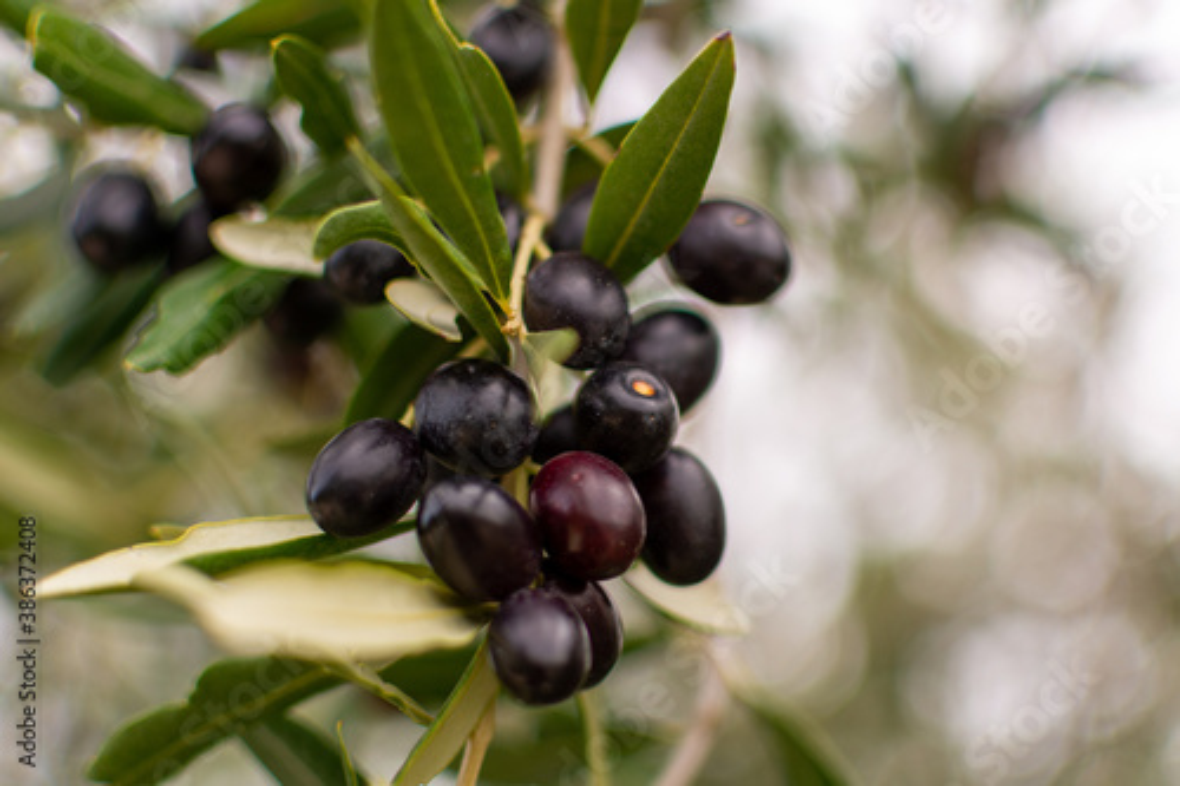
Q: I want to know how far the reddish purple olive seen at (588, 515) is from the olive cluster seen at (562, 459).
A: Looks like 0.013 m.
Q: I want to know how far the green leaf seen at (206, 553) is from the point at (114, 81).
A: Looks like 0.120 m.
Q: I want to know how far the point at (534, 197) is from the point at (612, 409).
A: Looks like 0.071 m.
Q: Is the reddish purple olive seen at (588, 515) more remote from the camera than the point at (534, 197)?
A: No.
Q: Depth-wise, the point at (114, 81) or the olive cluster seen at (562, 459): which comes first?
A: the olive cluster seen at (562, 459)
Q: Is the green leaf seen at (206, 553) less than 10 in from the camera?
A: Yes.
